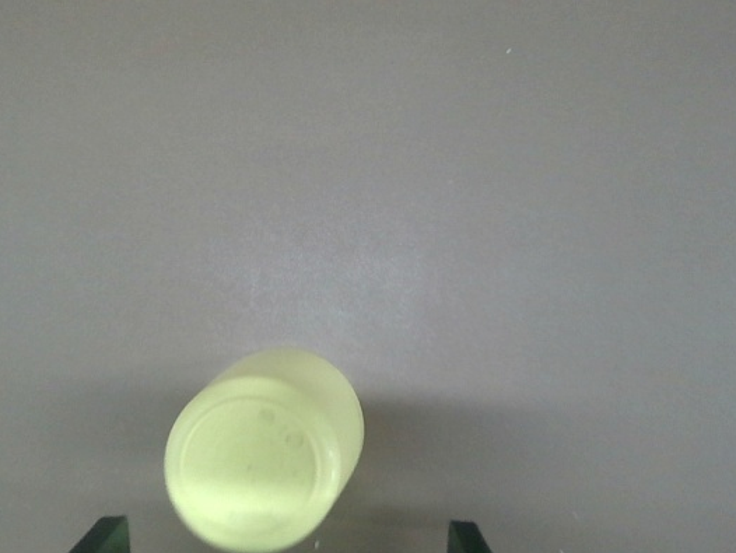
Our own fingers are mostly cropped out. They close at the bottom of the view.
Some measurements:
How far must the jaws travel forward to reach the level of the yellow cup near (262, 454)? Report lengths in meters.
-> 0.006 meters
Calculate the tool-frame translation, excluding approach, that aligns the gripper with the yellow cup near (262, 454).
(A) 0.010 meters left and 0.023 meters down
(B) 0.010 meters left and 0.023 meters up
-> B
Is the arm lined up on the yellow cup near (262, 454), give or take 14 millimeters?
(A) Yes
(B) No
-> B
